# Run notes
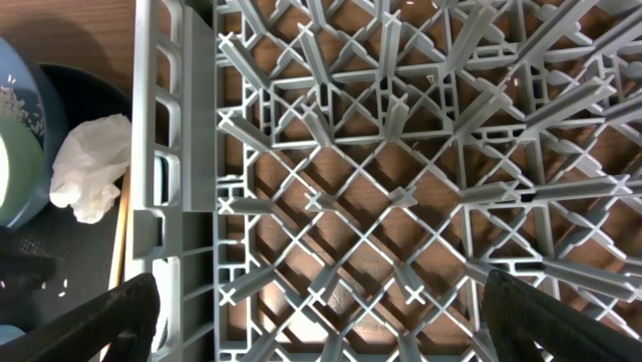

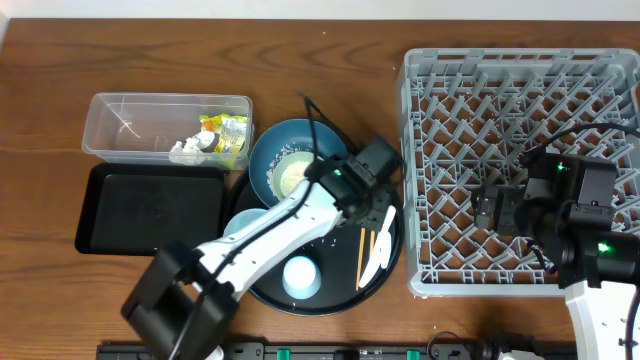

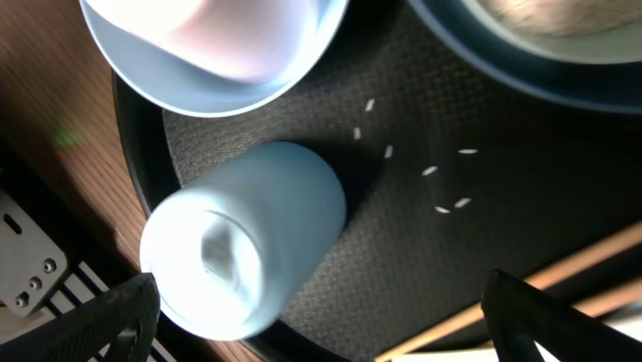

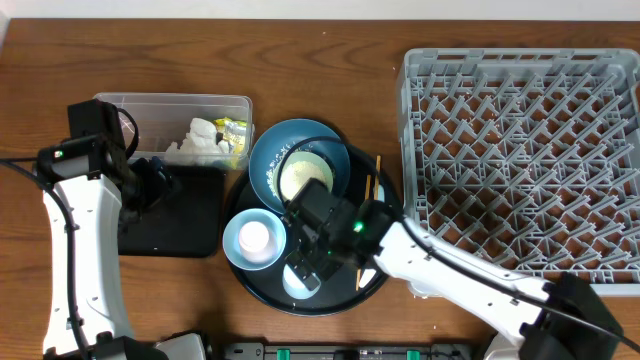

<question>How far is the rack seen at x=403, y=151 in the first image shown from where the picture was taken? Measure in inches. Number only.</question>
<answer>10.7</answer>
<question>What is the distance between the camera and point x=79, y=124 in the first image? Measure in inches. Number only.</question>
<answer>12.0</answer>
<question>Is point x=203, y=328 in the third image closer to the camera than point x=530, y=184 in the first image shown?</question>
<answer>yes</answer>
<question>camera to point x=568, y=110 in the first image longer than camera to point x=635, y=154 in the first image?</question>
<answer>no</answer>
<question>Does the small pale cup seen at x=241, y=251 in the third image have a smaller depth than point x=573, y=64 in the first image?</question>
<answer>yes</answer>
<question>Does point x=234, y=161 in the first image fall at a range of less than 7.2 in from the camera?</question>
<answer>no</answer>
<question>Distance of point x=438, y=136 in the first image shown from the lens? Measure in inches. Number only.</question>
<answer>10.1</answer>
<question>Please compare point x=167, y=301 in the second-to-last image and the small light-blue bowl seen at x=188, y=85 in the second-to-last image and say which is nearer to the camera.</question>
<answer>point x=167, y=301 in the second-to-last image</answer>
